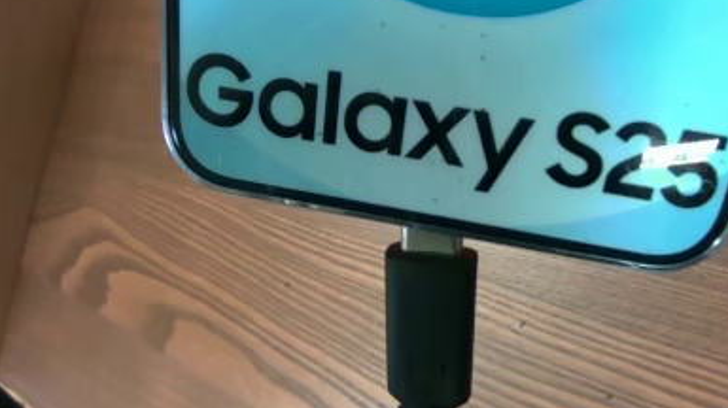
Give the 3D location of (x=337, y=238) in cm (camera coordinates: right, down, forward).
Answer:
(-1.8, 2.6, 46.2)

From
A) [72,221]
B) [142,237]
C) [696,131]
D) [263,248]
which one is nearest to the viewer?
[696,131]

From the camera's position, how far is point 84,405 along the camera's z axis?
0.649 meters

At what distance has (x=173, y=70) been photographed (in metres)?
0.076

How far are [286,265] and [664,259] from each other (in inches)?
17.22

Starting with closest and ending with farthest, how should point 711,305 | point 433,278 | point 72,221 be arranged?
point 433,278 < point 711,305 < point 72,221

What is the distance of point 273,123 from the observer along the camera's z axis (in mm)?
74

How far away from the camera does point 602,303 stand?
1.069 ft

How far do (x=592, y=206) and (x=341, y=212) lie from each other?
0.030m

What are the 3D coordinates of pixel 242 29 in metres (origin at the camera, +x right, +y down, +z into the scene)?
(-0.013, -0.020, 0.072)

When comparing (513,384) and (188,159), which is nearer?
(188,159)

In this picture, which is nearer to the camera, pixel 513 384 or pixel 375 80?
pixel 375 80

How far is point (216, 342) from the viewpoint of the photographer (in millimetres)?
530

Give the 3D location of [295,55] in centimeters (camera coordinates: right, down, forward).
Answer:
(-0.7, -1.7, 7.1)

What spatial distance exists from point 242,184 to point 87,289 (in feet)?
2.203

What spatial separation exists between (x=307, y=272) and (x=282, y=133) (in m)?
0.408

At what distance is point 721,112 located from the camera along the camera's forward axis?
0.199 ft

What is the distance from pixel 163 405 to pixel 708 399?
17.87 inches

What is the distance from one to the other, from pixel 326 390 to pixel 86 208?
410mm

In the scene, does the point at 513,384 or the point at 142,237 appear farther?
the point at 142,237

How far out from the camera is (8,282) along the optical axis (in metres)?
0.794

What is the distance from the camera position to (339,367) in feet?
1.442

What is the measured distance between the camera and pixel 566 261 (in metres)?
0.343
